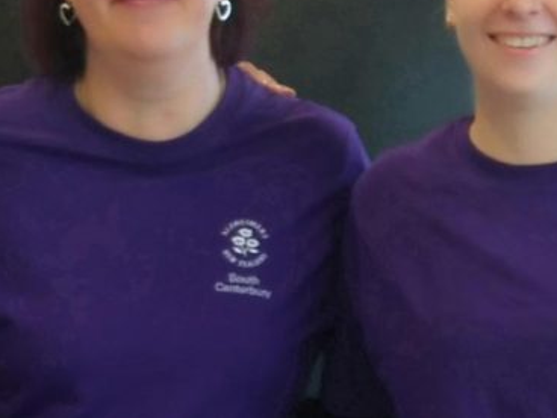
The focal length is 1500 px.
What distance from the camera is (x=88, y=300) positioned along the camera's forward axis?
1.80 metres

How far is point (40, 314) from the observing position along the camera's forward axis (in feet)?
5.91

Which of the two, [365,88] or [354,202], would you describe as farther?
[365,88]

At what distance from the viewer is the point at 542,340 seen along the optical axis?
1.56 metres

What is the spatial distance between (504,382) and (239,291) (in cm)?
40

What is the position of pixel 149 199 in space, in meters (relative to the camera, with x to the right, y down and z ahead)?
(-0.16, -0.01, 1.85)

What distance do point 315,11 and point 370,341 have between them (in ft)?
3.79

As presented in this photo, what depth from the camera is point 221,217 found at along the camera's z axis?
186 cm

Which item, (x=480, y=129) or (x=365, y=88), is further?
(x=365, y=88)

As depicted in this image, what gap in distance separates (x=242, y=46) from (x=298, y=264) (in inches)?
13.7

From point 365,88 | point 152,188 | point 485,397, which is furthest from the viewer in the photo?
point 365,88

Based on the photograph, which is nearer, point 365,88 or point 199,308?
point 199,308

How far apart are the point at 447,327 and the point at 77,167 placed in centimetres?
53

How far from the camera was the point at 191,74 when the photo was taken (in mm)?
1909

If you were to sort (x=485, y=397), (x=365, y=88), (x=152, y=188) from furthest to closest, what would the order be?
(x=365, y=88) → (x=152, y=188) → (x=485, y=397)

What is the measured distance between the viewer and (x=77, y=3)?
1.89 m

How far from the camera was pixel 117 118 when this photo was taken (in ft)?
6.25

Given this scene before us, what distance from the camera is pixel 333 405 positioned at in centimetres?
189

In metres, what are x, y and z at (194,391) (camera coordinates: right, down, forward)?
(-0.10, 0.22, 1.80)

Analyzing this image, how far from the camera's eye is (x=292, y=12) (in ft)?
9.12

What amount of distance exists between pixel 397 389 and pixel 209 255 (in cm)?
30

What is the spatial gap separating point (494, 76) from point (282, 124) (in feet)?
1.22

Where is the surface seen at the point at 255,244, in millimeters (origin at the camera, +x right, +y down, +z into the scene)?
(-28, 44, 1857)
